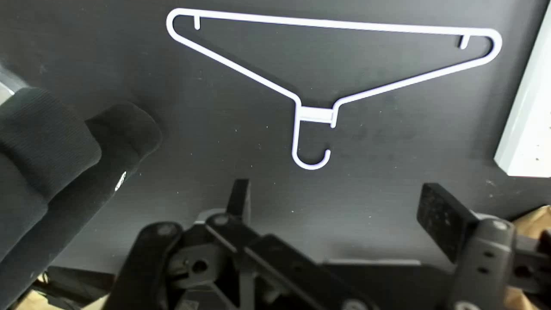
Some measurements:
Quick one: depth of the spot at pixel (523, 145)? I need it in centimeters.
Looks like 37.4 centimeters.
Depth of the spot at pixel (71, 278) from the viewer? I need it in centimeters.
151.5 centimeters.
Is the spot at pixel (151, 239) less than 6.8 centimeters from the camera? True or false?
False.
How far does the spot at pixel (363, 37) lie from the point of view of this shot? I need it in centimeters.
Approximately 36.9 centimeters.
